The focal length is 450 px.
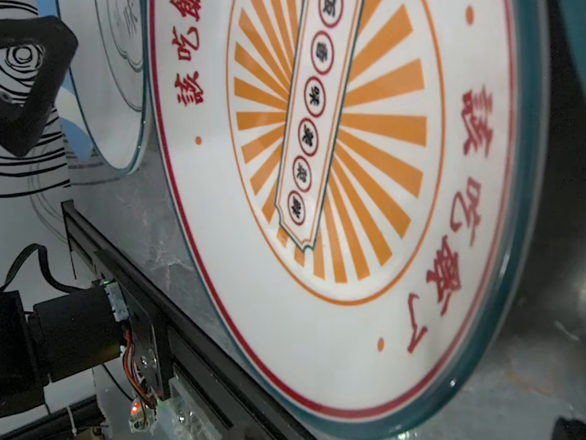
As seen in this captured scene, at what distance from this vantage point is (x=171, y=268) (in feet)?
1.141

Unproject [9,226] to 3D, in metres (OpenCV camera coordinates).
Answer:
(-0.359, 0.002, 0.711)

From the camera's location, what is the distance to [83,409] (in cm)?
77.6

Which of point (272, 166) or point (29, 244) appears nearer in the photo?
point (272, 166)

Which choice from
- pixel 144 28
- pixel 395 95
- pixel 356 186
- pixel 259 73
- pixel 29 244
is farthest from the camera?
pixel 29 244

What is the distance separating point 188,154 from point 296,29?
0.315ft

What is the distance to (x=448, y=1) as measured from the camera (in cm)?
9.1

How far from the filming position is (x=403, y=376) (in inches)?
4.58

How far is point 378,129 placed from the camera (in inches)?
4.90

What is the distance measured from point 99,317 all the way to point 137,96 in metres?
0.204

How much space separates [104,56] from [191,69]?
0.539 ft

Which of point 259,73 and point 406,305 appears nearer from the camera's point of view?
point 406,305

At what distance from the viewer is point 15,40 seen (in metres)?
0.243

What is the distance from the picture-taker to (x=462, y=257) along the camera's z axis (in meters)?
0.096

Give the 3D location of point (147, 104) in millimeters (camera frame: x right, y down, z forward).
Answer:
(-73, -59, 263)

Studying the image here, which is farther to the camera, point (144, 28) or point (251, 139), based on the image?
point (144, 28)

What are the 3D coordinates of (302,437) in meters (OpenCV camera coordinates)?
(0.007, 0.093, 0.219)

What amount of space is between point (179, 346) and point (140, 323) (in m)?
0.058

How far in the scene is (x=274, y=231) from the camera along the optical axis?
192 mm

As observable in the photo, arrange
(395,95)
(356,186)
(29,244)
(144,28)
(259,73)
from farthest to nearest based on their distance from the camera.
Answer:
1. (29,244)
2. (144,28)
3. (259,73)
4. (356,186)
5. (395,95)

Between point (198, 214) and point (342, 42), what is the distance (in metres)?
0.122

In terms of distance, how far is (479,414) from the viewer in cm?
12.0

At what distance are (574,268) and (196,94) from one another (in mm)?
176
